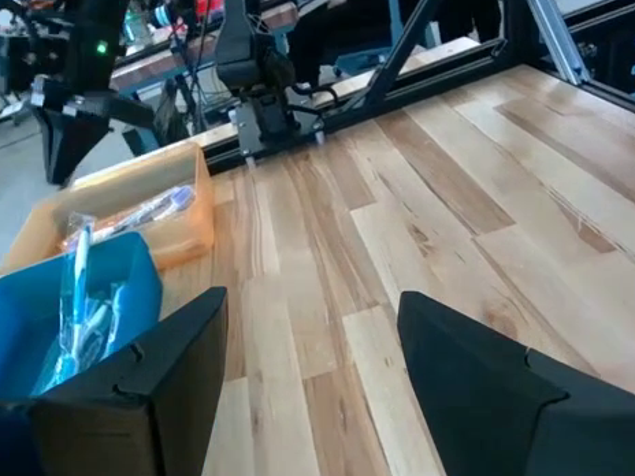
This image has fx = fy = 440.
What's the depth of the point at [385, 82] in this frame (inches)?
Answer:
The camera is separated from the point at [385, 82] by 25.5 inches.
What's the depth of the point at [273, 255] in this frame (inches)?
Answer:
The camera is separated from the point at [273, 255] by 18.9 inches.
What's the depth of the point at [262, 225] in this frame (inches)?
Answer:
The camera is separated from the point at [262, 225] by 20.9 inches.
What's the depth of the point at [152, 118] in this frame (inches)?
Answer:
The camera is separated from the point at [152, 118] by 15.2 inches.
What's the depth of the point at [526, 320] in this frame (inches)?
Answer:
The camera is separated from the point at [526, 320] by 13.4 inches.
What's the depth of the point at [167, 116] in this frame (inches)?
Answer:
The camera is separated from the point at [167, 116] by 79.6 inches.
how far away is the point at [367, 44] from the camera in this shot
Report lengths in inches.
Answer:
Measured from the camera, the point at [367, 44] is 76.2 inches away.
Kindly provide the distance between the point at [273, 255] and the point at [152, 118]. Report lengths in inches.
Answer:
The distance separating the point at [273, 255] and the point at [152, 118] is roughly 7.3 inches.
